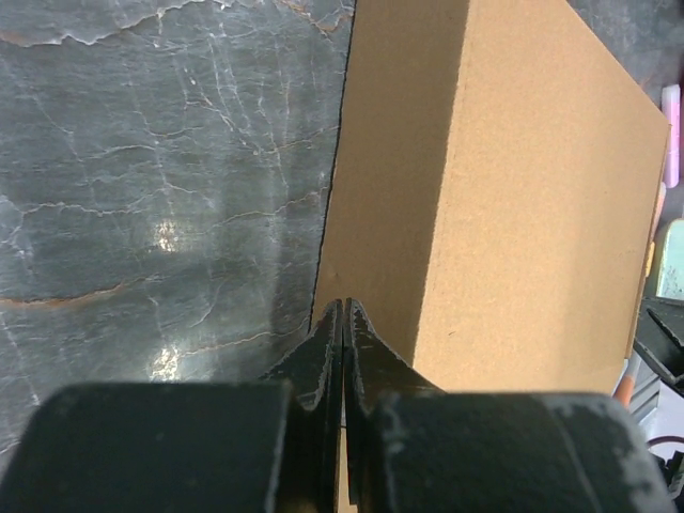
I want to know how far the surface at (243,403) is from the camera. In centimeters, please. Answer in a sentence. From the lens, the surface at (243,403) is about 3.3 centimetres away.
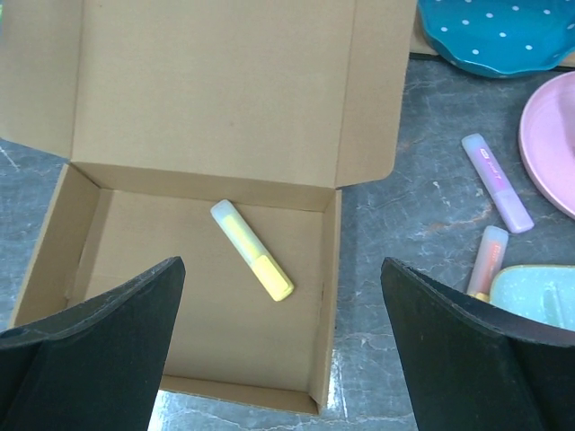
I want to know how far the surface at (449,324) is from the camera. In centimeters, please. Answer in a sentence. From the lens, the surface at (449,324) is about 8.8 centimetres away.
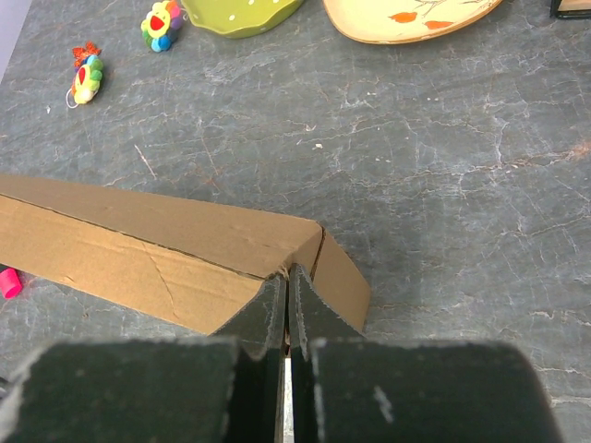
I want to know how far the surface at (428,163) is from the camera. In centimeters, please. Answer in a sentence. From the lens, the surface at (428,163) is about 33.8 centimetres away.
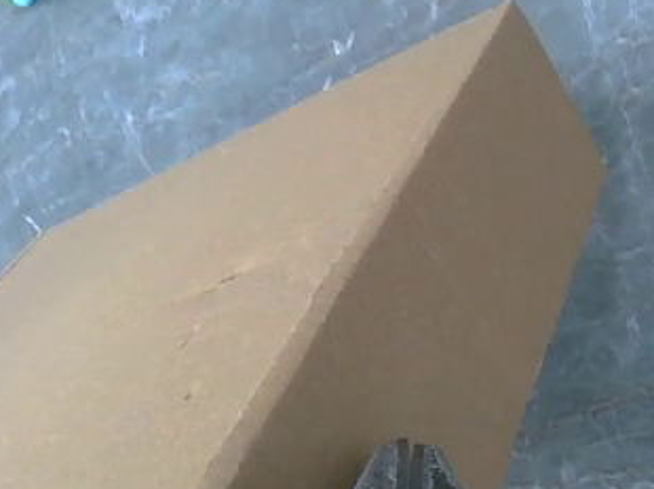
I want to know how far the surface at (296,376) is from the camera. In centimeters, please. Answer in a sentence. From the lens, the surface at (296,376) is about 14.4 centimetres away.
